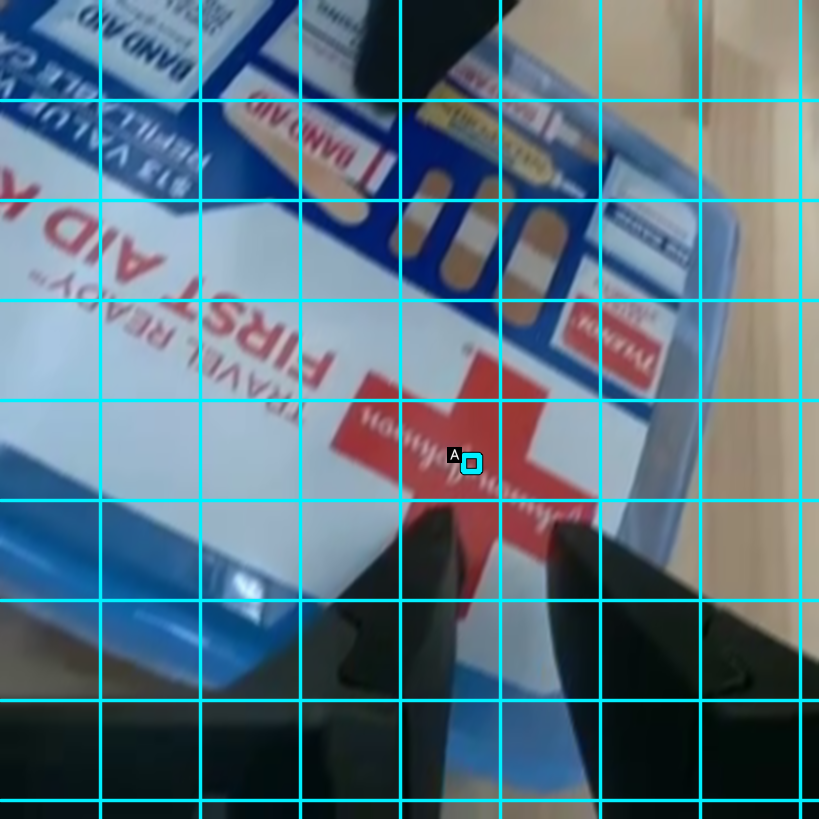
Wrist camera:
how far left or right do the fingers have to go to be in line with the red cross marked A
Close to 0.4cm to the left.
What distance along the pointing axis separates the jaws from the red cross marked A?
1.1cm along the approach axis.
